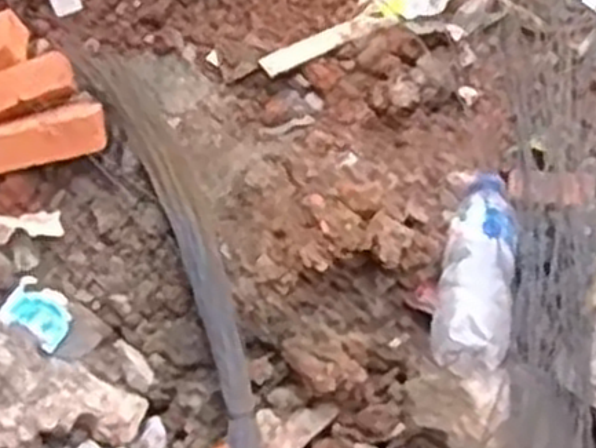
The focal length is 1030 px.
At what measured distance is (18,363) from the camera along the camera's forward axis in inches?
37.63

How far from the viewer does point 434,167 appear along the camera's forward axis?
1131mm

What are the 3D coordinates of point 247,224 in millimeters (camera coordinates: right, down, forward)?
(-53, 0, 1060)

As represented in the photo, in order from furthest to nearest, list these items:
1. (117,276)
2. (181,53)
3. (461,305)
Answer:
(181,53) > (117,276) > (461,305)

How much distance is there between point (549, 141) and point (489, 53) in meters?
0.143

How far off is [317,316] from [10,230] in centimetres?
34.6

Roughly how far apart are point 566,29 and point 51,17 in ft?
2.038

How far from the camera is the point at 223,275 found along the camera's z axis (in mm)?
1026

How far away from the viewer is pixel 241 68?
1.176 m

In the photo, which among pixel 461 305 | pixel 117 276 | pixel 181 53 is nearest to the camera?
pixel 461 305

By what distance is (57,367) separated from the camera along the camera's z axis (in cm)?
98.4

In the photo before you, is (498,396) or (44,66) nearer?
(498,396)

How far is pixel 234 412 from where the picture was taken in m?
0.951

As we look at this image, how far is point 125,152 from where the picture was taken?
1.125 m

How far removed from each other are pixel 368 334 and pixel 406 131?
24.6 cm

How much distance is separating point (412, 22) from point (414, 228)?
279mm

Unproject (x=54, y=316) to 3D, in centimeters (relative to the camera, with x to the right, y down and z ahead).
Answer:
(-25.4, 9.6, 105.7)

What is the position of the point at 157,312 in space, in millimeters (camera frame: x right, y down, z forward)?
(-143, 90, 1042)

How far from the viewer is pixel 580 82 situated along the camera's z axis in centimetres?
119.4

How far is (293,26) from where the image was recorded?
121.9cm

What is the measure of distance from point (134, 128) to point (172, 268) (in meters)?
0.168

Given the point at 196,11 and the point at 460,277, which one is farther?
the point at 196,11
